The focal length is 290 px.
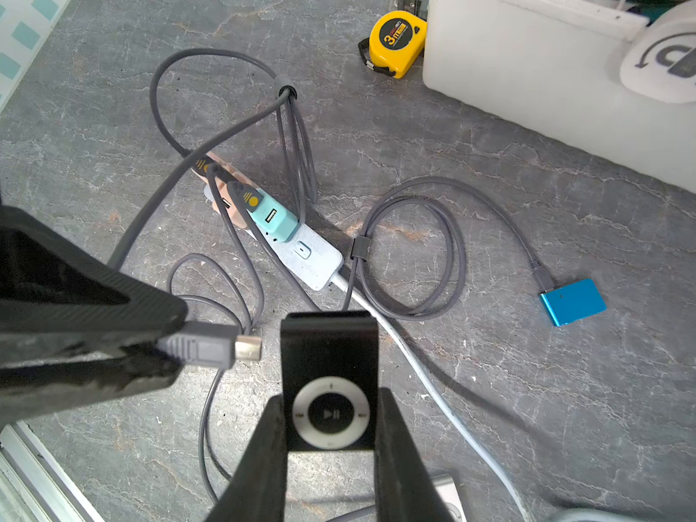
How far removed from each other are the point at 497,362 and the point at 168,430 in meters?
0.348

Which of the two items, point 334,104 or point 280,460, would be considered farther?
point 334,104

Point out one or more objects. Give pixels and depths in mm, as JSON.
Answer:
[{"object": "table", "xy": [545, 430], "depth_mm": 272}, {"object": "grey plug", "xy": [206, 348], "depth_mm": 77}]

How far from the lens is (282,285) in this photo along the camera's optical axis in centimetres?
31.7

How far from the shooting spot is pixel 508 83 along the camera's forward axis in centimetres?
25.8

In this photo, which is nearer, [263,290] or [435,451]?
[435,451]

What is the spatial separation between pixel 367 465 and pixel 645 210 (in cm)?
33.4

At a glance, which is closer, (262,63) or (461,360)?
(461,360)

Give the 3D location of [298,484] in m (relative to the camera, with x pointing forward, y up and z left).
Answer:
(0.289, -0.204, 0.050)

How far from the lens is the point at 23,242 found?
0.082m

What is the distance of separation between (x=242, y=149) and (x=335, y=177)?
0.124 meters

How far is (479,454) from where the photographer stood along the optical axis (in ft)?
0.903

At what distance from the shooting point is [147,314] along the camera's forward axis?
2.92 inches

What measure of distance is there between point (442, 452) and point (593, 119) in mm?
292

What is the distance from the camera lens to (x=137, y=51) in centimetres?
38.9

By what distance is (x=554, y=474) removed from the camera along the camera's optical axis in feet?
0.876

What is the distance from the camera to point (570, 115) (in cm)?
25.7

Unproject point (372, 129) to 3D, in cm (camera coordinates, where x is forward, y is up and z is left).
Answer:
(32.8, 13.8, -2.6)
